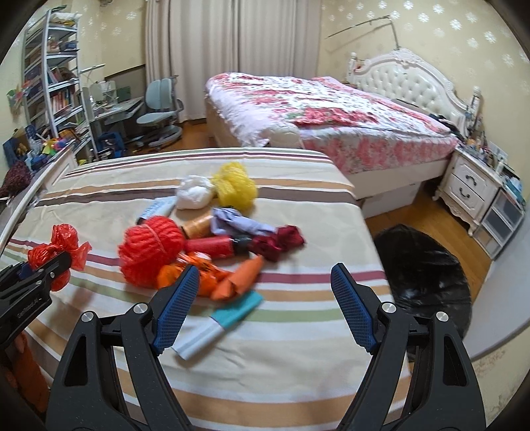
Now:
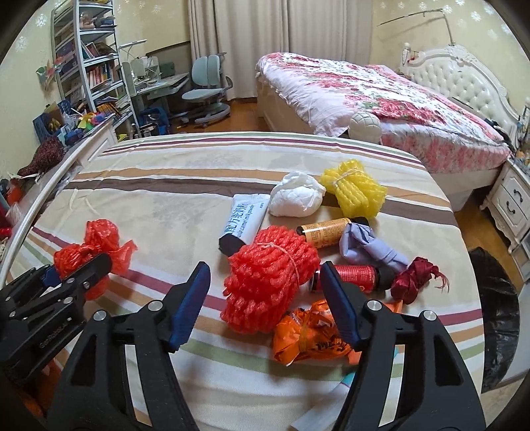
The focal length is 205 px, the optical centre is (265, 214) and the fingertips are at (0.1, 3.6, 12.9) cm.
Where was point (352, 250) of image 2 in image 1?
[221, 228]
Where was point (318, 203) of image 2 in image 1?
[208, 197]
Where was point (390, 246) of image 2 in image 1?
[260, 221]
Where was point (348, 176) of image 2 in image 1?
[223, 175]
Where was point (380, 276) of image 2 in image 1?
[237, 242]
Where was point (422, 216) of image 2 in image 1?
[311, 198]
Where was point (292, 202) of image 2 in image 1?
[186, 199]
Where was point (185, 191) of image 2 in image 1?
[125, 199]
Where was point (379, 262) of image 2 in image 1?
[246, 233]
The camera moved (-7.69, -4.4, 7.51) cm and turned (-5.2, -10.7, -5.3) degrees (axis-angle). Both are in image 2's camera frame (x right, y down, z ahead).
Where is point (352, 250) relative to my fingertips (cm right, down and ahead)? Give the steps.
Match in image 1: (221, 228)
Lens distortion: too large to triangulate
Estimated depth ≈ 16.0 cm
Right of the camera ≈ 7.3 cm
Down from the camera ≈ 3.0 cm
From the fingertips = (right, down, depth) − fingertips = (7.3, 3.0, 16.0) − (0.1, 3.6, 12.9) = (7.2, -0.6, 3.1) cm
Between the fingers? no
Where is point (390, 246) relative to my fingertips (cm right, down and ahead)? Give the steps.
Match in image 1: (260, 221)
Lens distortion: too large to triangulate
Estimated depth ≈ 18.2 cm
Right of the camera ≈ 12.9 cm
Down from the camera ≈ 3.3 cm
From the fingertips = (right, down, depth) − fingertips = (12.9, 3.3, 18.2) − (0.1, 3.6, 12.9) = (12.8, -0.3, 5.3) cm
Between the fingers? no
